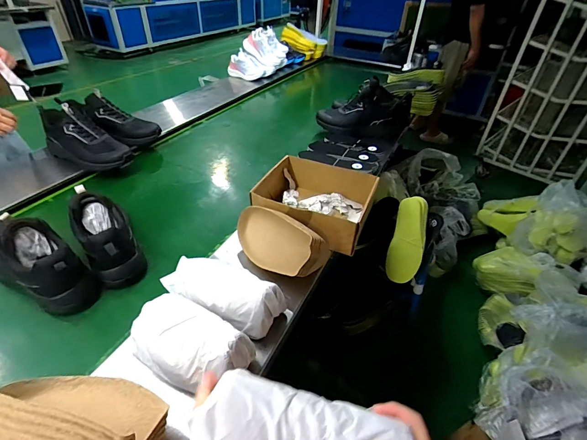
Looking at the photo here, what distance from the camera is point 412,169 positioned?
1.780m

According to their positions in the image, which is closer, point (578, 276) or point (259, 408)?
point (259, 408)

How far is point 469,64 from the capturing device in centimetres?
213.6

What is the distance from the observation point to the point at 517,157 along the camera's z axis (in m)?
2.102

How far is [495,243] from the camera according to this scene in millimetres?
1679

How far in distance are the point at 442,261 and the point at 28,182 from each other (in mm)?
1737

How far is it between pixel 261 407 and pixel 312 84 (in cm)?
215.4

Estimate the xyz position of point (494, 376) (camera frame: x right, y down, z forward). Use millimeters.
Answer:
(668, 521, 1050)

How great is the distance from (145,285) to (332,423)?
51.2 centimetres

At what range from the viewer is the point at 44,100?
1.006 metres

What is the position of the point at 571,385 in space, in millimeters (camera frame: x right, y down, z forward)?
(665, 396, 753)

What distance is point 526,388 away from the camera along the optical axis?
0.774 meters

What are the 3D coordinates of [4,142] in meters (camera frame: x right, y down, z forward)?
(-0.880, -0.236, 0.959)

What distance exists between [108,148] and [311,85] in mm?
1524

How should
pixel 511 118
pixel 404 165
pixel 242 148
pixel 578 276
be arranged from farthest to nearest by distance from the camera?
1. pixel 511 118
2. pixel 404 165
3. pixel 578 276
4. pixel 242 148

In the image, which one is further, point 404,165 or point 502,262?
point 404,165

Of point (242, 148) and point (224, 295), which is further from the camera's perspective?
point (242, 148)

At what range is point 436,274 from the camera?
5.090 ft

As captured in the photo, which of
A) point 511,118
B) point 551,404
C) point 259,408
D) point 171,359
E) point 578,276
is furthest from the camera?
point 511,118

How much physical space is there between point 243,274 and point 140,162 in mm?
689

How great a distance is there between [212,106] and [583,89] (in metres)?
2.082

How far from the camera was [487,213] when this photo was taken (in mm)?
1693

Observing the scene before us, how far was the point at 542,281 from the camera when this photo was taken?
1.183 metres
